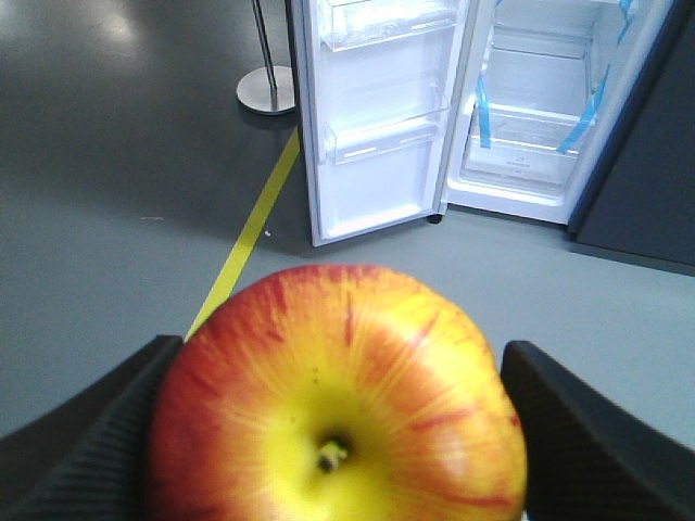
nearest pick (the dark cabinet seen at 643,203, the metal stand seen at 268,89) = dark cabinet
